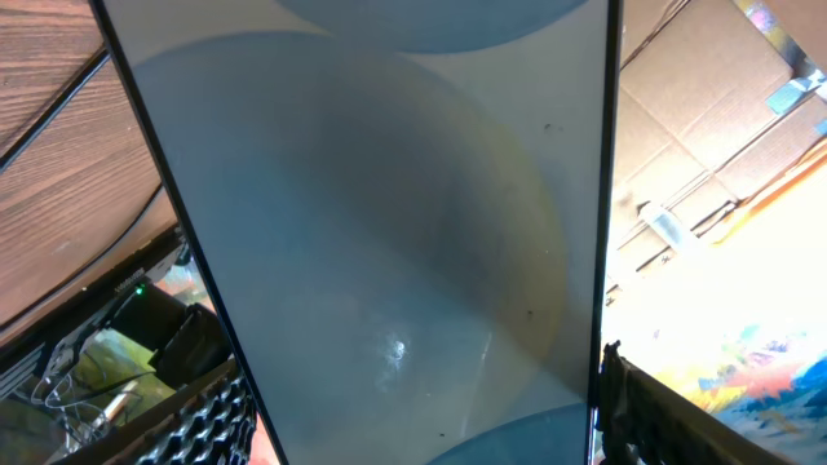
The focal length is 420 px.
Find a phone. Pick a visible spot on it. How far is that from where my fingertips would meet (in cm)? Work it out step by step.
Where the fingertips would meet: pixel (410, 382), depth: about 9.5 cm
Phone: pixel (377, 133), depth: about 6.7 cm
Forward = object depth - fingertip depth = 6.7 - 9.5 = -2.8 cm
Right of the fingertips: about -0.5 cm
Down from the fingertips: about -5.0 cm
Straight-line distance = sqrt(forward^2 + right^2 + down^2) = sqrt((-2.8)^2 + (-0.5)^2 + (-5.0)^2) = 5.8 cm
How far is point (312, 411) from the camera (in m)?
0.091
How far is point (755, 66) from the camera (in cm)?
80.2
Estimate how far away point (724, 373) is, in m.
1.165
